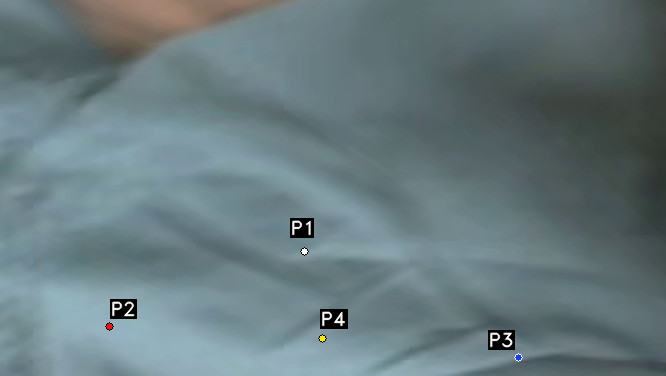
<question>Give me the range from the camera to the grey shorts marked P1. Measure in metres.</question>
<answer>0.277</answer>
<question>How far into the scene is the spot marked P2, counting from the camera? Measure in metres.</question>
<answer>0.274</answer>
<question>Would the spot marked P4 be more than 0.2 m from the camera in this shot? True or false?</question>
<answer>true</answer>
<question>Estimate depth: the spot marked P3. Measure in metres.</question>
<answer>0.263</answer>
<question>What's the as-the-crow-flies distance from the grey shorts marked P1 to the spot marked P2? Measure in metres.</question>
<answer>0.094</answer>
